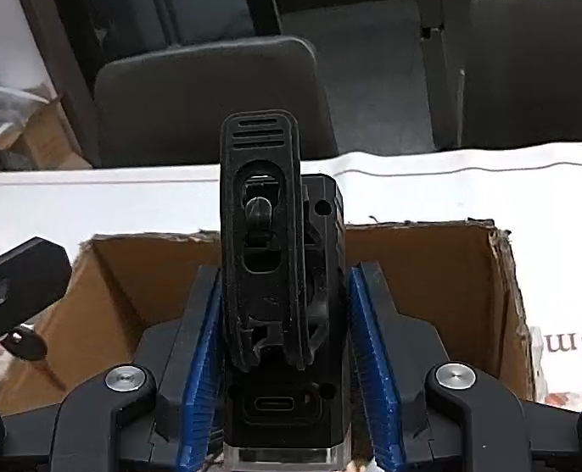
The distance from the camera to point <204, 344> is 9.3 centimeters.
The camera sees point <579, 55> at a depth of 58.3 centimeters.
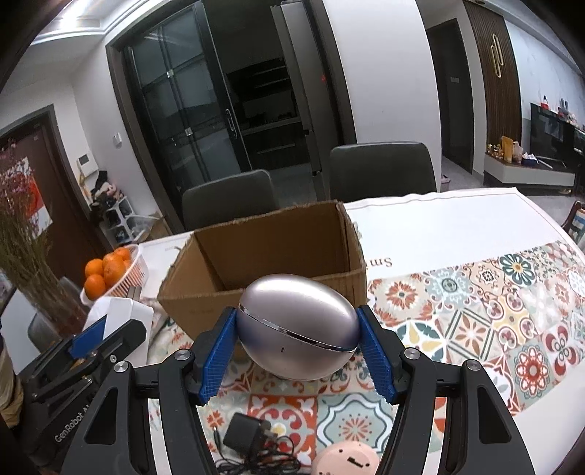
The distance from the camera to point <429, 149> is 117.0 centimeters.
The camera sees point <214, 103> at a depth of 118.3 centimeters.
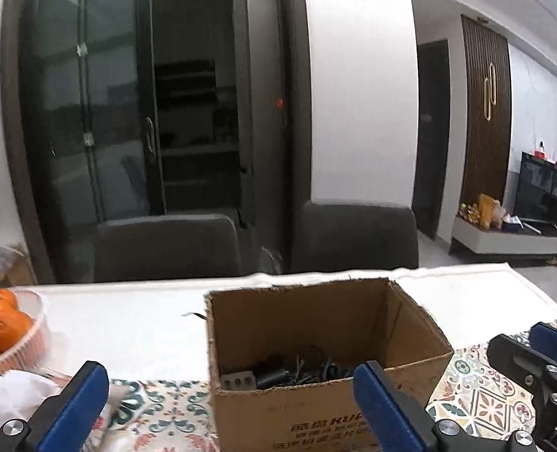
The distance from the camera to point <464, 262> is 243.8 centimeters.
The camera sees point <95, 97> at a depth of 124.9 centimeters.
